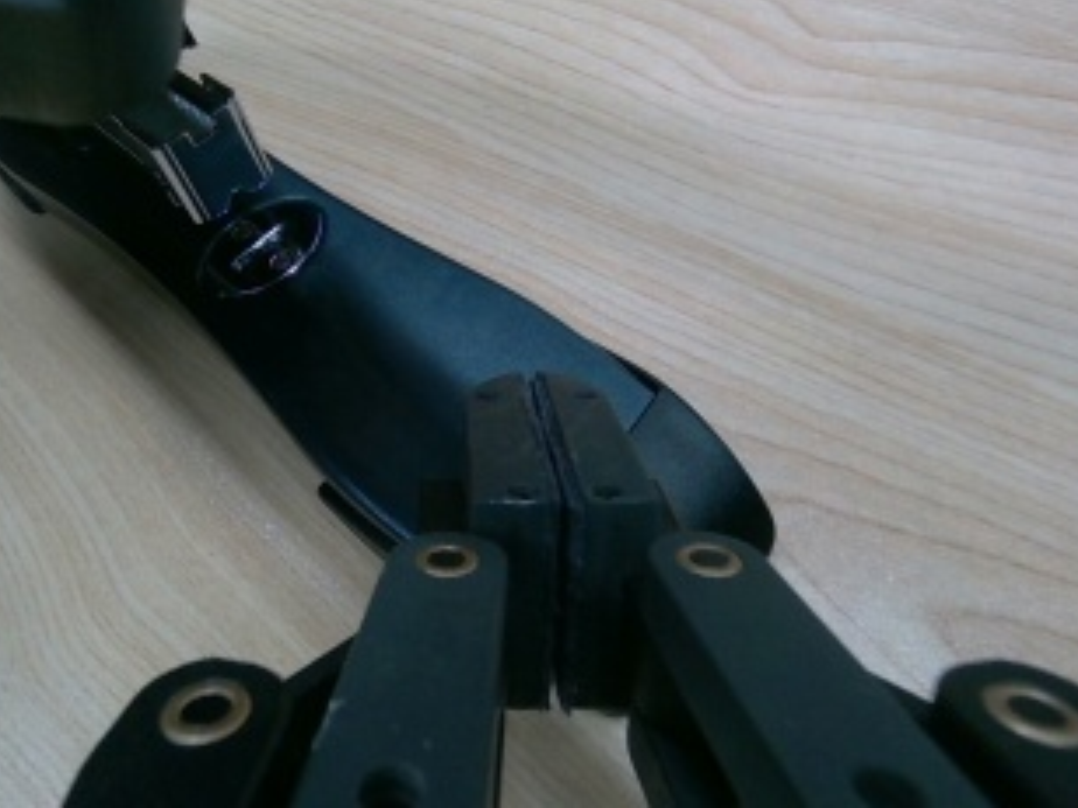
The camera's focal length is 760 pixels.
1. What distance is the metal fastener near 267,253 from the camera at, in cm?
15.2 centimeters
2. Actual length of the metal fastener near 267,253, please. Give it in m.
0.027 meters
